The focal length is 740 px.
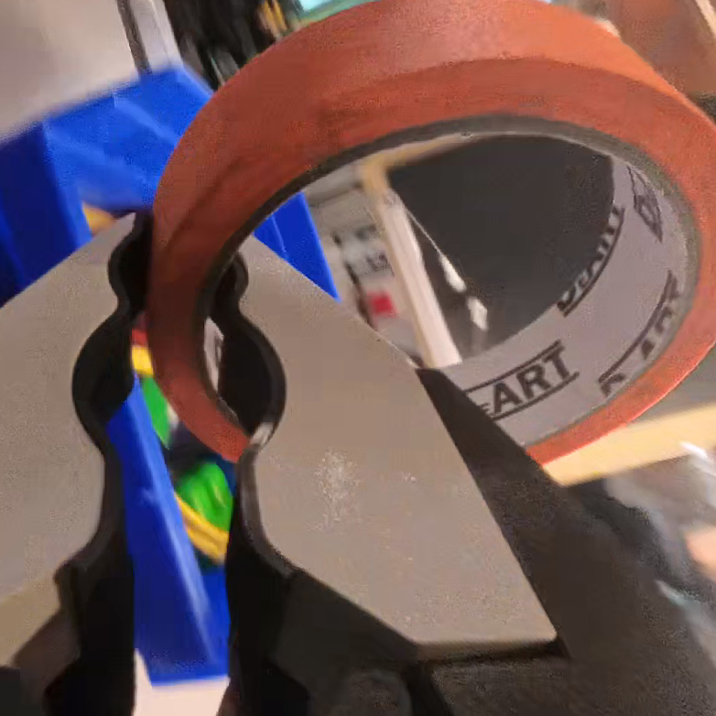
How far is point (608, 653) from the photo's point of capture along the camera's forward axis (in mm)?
74

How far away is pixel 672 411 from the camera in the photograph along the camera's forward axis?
0.68 meters

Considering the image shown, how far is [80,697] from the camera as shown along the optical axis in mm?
218

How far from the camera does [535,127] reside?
0.11m

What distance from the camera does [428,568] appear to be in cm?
7.6

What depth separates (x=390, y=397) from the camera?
9.5 centimetres

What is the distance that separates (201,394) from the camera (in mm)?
130
